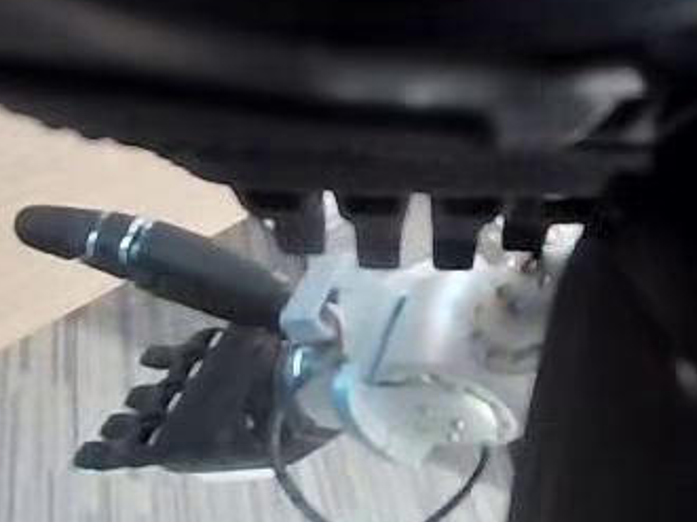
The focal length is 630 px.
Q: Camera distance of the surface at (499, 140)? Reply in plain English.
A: The surface at (499, 140) lies at roughly 7.7 cm from the camera.
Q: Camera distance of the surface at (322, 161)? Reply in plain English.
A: The surface at (322, 161) lies at roughly 8.7 cm from the camera.
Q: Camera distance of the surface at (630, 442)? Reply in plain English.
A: The surface at (630, 442) lies at roughly 9.6 cm from the camera.
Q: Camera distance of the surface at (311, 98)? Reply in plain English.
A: The surface at (311, 98) lies at roughly 7.3 cm from the camera.
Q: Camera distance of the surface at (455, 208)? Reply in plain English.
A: The surface at (455, 208) lies at roughly 12.7 cm from the camera.
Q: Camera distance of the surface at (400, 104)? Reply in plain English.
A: The surface at (400, 104) lies at roughly 7.3 cm from the camera.
